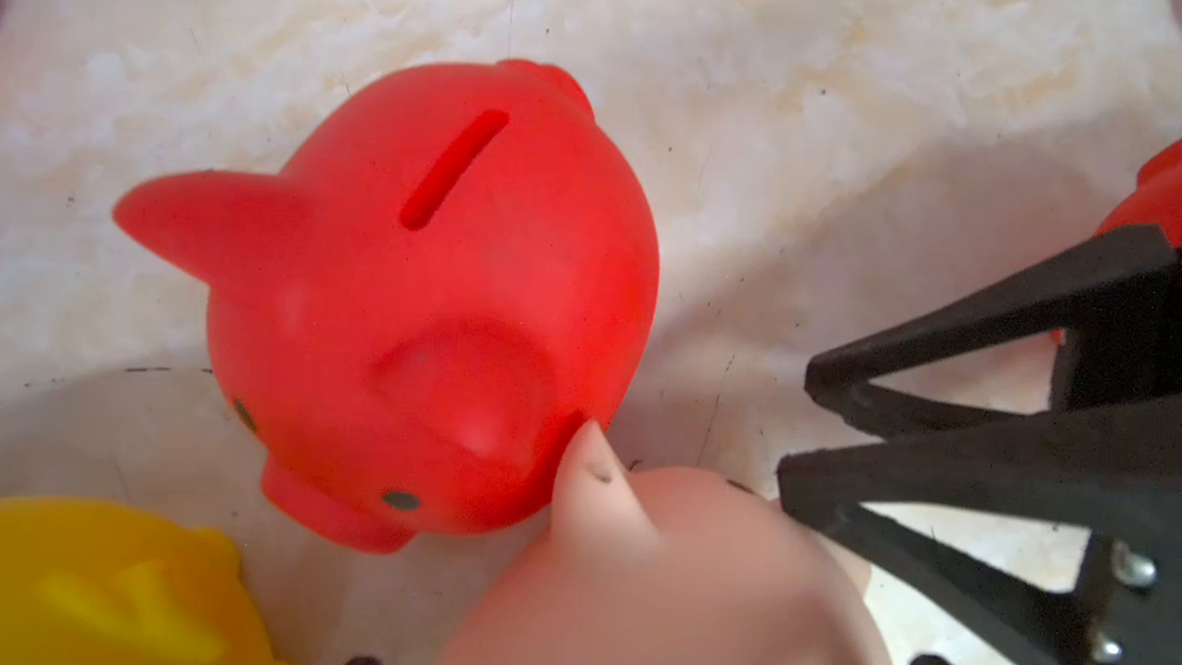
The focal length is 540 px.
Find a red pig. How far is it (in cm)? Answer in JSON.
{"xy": [447, 300], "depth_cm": 10.3}
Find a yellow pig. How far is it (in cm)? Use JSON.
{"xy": [51, 654], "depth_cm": 9.8}
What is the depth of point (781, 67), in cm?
25.4
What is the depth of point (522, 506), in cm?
12.2
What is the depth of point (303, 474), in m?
0.114
